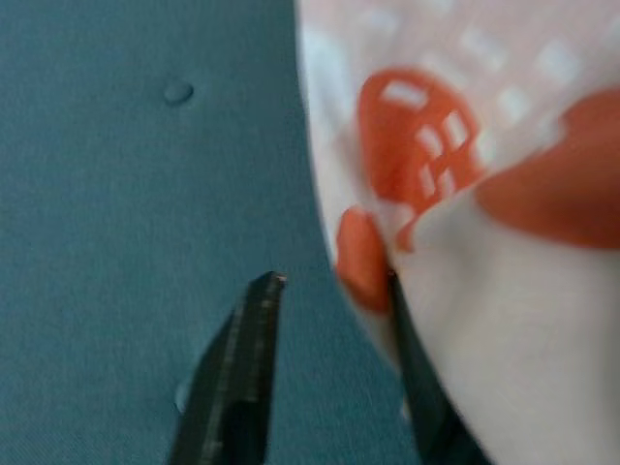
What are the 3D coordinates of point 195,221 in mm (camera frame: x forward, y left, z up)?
(278, 82, 8)

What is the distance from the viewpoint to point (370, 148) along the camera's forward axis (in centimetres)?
10.6

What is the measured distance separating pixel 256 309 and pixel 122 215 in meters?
0.243

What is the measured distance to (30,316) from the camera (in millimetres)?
274

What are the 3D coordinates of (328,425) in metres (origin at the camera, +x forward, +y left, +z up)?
(0.216, -0.009, -0.106)

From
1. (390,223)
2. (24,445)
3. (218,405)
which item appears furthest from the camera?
(24,445)

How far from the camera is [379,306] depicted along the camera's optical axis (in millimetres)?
87

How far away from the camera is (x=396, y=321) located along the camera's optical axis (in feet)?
0.266

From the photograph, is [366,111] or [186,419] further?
[366,111]

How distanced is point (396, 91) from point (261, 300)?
0.245 ft

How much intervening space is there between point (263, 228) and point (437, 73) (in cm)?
16.6

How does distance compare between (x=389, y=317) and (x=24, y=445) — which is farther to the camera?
(x=24, y=445)

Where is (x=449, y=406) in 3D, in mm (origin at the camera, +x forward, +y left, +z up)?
(63, -22, -28)

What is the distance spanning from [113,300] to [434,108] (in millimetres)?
247

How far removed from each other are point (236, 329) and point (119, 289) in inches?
8.98

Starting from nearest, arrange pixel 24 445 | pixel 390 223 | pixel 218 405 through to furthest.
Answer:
pixel 218 405 → pixel 390 223 → pixel 24 445

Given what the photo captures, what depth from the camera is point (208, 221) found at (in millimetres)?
276

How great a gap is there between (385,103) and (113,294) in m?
0.240

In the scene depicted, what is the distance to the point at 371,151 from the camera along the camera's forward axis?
0.346 feet

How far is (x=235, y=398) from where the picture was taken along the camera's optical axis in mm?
67

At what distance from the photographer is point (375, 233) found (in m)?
0.094

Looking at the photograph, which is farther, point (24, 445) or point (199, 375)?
point (24, 445)

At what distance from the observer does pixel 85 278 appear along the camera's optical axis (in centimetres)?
28.1
